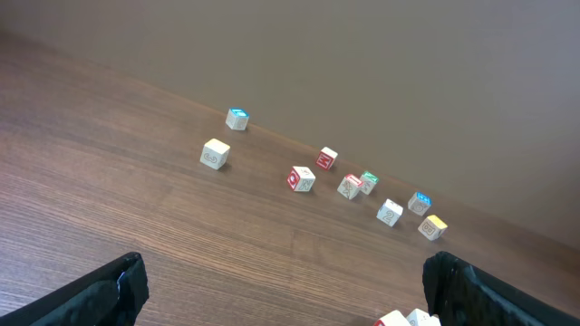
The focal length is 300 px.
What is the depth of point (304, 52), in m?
0.557
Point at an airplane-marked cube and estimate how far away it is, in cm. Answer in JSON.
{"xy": [216, 149], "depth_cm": 42.4}
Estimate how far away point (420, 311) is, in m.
0.312
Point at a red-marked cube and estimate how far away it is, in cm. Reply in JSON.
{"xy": [327, 157], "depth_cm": 56.9}
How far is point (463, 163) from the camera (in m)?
0.659
